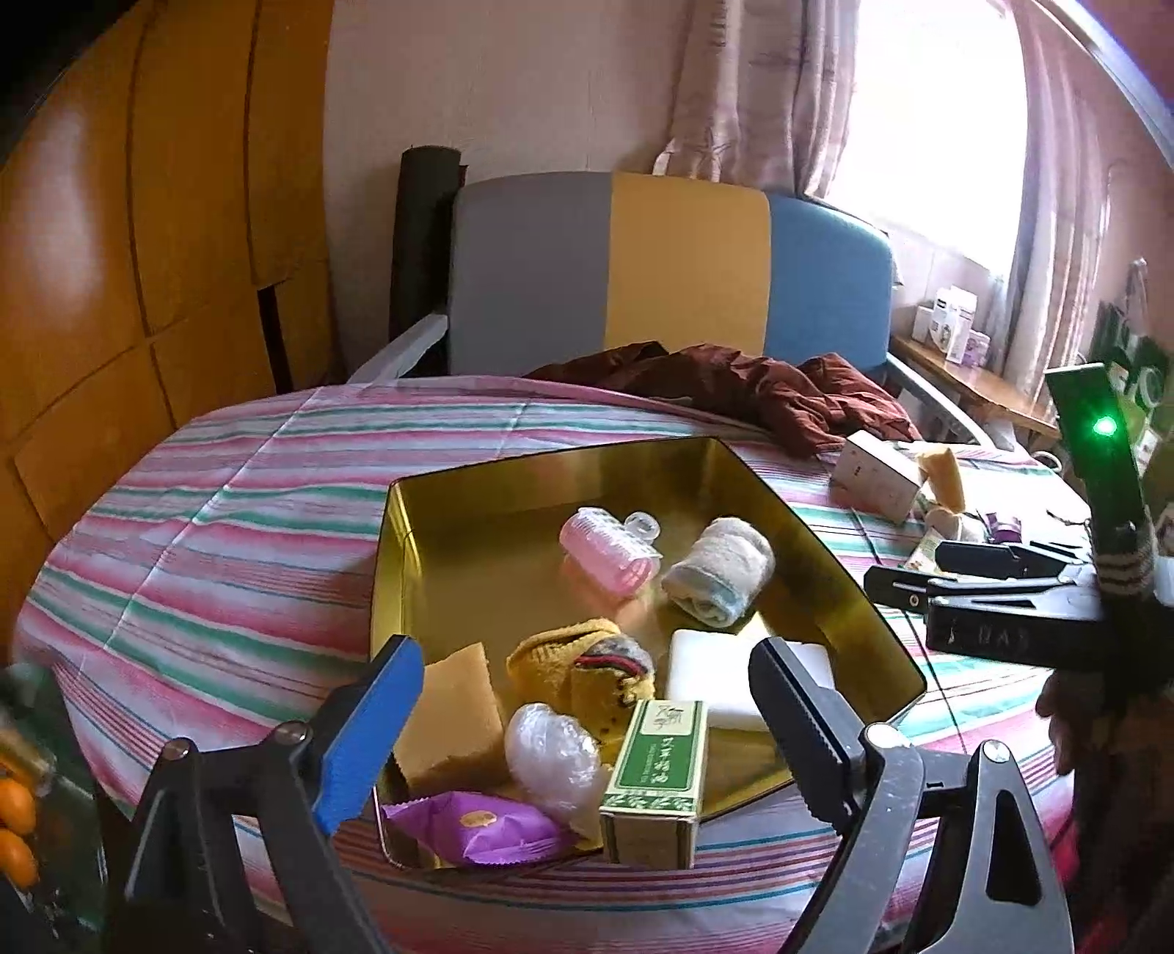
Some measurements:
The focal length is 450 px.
Which is closer to where the photo was taken from, the yellow sock or the purple packet? purple packet
Which is closer to where the photo was taken from, the rolled white towel or the white block? white block
Which is closer to where the photo was taken from, the yellow sponge or the gold tin? yellow sponge
Which is closer to where the photo was taken from, the green box or the pink hair roller? green box
Say how far the pink hair roller seen at (x=604, y=551) is from the yellow sock seen at (x=587, y=660). I need it in inches. Roughly is fine. Digits only. 4
Would the pink hair roller go between two walls 6.3 in apart? yep
